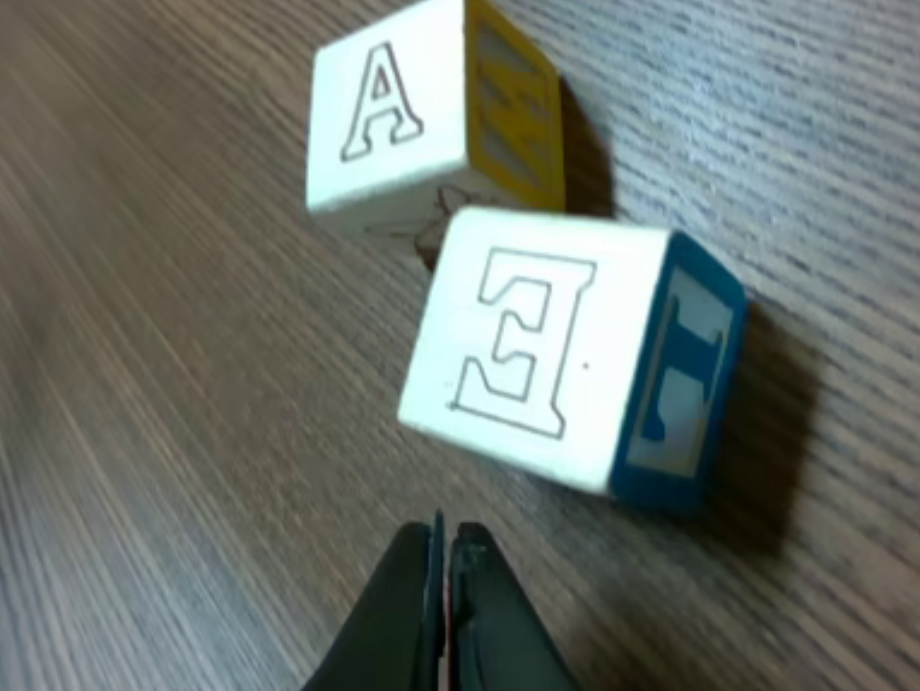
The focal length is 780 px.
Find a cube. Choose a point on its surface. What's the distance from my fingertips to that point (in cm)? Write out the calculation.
Where the fingertips would meet: at (443, 559), depth ≈ 9.5 cm
Cube: at (574, 359), depth ≈ 8.7 cm
Forward = object depth - fingertip depth = 8.7 - 9.5 = -0.8 cm
Right of the fingertips ≈ 1.5 cm
Down from the fingertips ≈ -2.5 cm
Distance = √(forward² + right² + down²) = √((-0.8)² + 1.5² + (-2.5)²) = 3.0 cm
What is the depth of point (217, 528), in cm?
15.9
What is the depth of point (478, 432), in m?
0.093
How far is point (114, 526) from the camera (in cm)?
17.9
